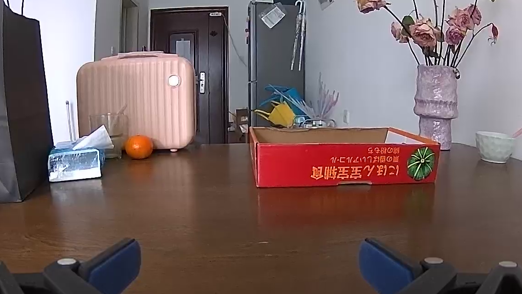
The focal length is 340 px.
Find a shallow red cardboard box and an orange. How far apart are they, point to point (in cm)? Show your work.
Shallow red cardboard box: pixel (345, 164), depth ~ 53.1 cm
Orange: pixel (139, 147), depth ~ 73.9 cm
Difference across the image ~ 39.9 cm
Depth difference = 73.9 - 53.1 = 20.8 cm
Straight-line distance = sqrt(difference across the image**2 + depth difference**2) = sqrt(39.9**2 + 20.8**2) = 45.0 cm
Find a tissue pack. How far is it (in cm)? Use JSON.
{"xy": [75, 163], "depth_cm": 56.5}
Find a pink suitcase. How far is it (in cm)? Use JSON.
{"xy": [136, 100], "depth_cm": 79.3}
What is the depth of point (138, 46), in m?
4.271
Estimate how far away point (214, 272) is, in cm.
28.6
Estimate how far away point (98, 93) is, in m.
0.774
